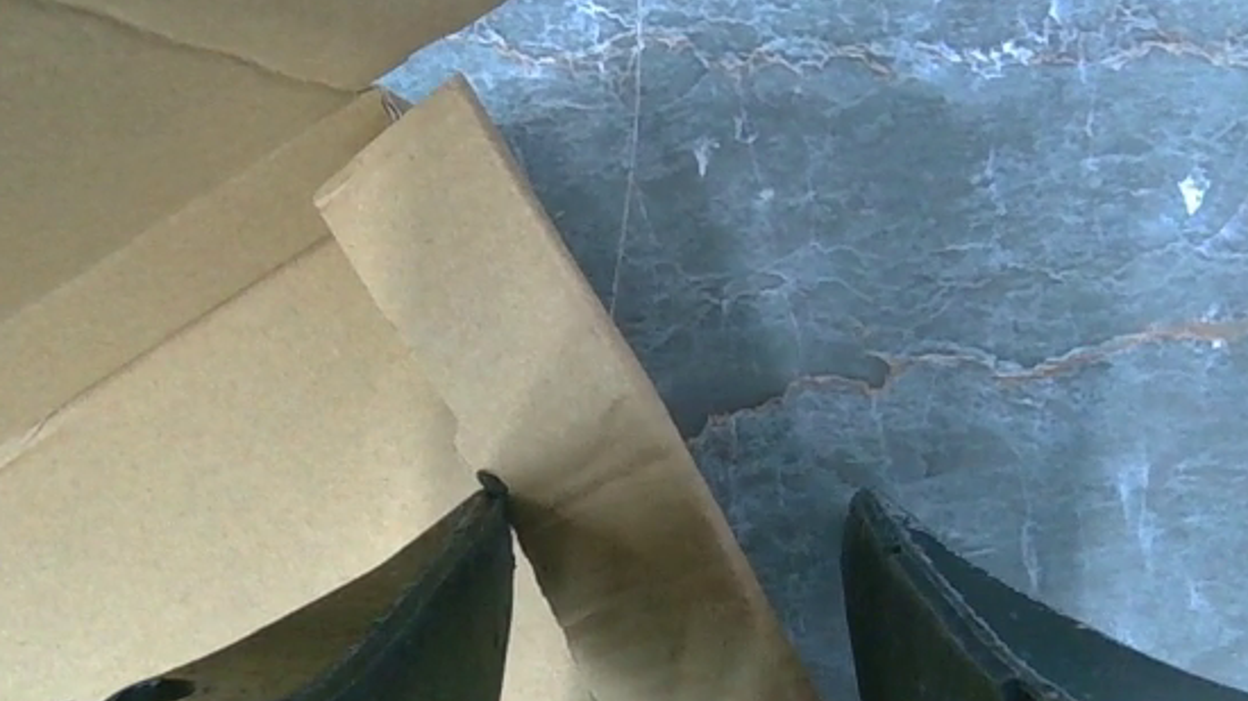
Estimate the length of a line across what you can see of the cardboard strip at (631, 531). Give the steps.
Actual size ≈ 2.8 cm
Endpoints: (541, 582), (706, 491)
Size in the image = √((706 − 541)² + (582 − 491)²) = 188 px
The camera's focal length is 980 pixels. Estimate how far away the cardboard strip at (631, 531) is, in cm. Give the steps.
Depth = focal length × actual size ÷ size in the image = 980 × 2.8 ÷ 188 = 14.6 cm
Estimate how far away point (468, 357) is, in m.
0.14
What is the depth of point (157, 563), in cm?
17.0
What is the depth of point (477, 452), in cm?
14.2
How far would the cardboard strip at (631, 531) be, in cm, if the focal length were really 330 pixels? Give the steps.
Depth = focal length × actual size ÷ size in the image = 330 × 2.8 ÷ 188 = 4.9 cm
